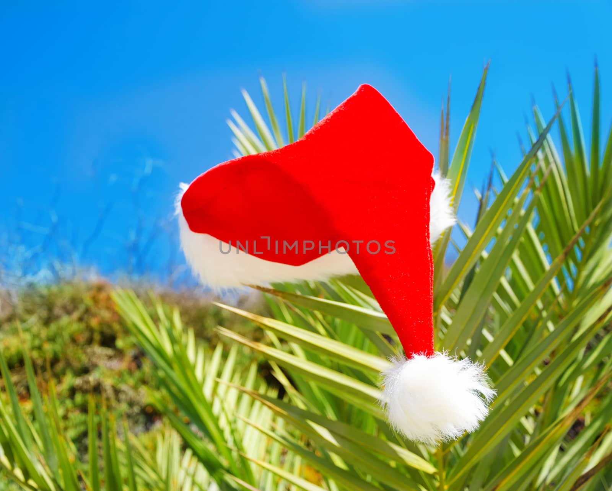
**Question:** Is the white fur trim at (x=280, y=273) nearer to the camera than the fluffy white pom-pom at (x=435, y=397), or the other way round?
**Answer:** The fluffy white pom-pom.

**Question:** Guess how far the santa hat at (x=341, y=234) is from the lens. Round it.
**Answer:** About 68cm.

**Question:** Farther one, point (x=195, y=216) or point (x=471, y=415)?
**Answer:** Point (x=195, y=216).

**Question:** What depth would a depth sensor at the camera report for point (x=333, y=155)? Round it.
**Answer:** About 67cm.

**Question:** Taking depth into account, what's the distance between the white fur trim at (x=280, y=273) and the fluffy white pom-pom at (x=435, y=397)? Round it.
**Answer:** About 23cm.

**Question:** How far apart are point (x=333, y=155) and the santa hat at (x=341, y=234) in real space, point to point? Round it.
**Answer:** About 8cm.

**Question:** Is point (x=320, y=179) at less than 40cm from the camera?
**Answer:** No.

